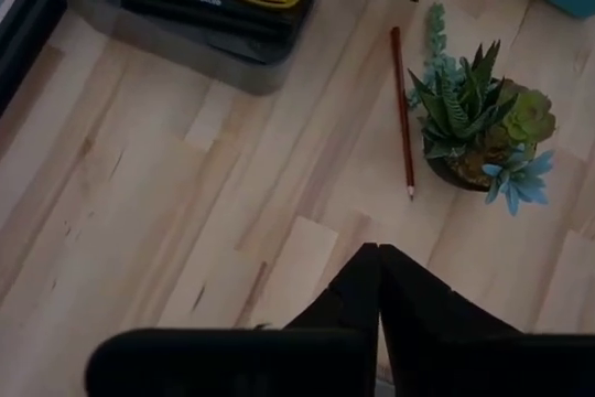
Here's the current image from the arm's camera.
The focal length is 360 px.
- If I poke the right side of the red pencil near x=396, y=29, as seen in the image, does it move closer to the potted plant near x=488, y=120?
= no
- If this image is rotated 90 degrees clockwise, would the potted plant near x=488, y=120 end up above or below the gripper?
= below
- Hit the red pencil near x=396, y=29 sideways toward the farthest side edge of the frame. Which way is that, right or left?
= left
